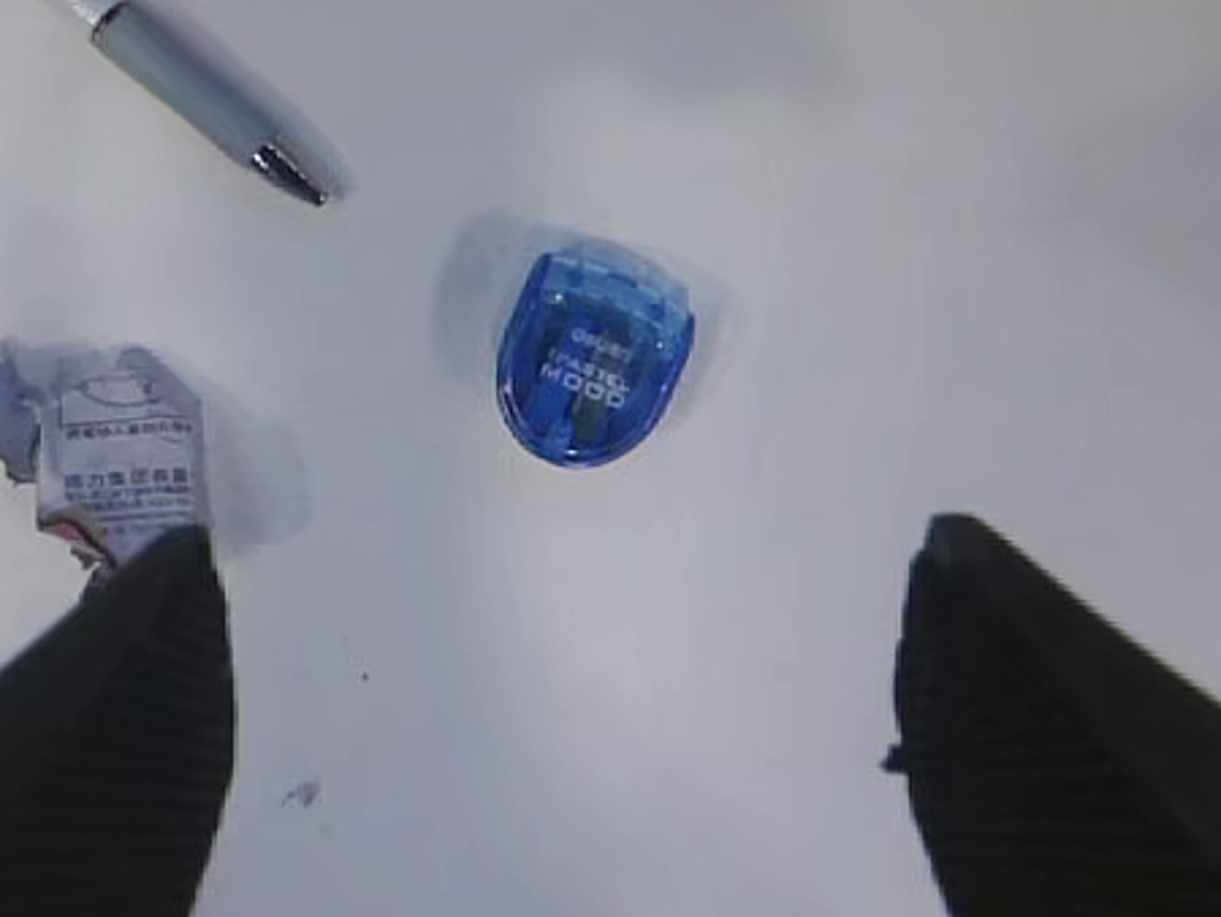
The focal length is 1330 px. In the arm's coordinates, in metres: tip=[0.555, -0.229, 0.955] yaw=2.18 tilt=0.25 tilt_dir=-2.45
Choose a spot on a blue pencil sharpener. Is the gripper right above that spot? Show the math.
Blue pencil sharpener: at (592, 356)
Spot straight below the gripper: (556, 271)
Error right in the image ≈ 0.007 m
Error up in the image ≈ -0.016 m
Image right, in the arm's axes = (cos(yaw), sin(yaw)) = (cos(2.18), sin(2.18)) = (-0.572, 0.820)
Image up, in the arm's axes = (-sin(yaw), cos(yaw)) = (-0.820, -0.572)
Move = error right * image right + error up * image up = 0.007 * (-0.572, 0.820) + (-0.016) * (-0.820, -0.572) = (0.009, 0.015) m
New position = tip + move = (0.555, -0.229) + (0.009, 0.015) = (0.564, -0.214) m
Length of the move = sqrt(0.009^2 + 0.015^2) = 0.017 m
Lined up (within 0.02 m)? 0.017 < 0.02, so yes
